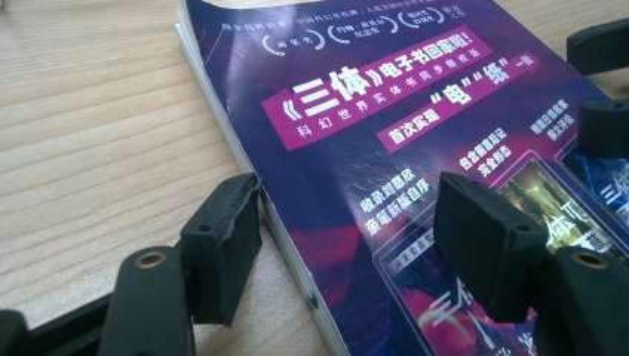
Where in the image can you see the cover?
386,111

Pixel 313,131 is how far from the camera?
12.0 centimeters

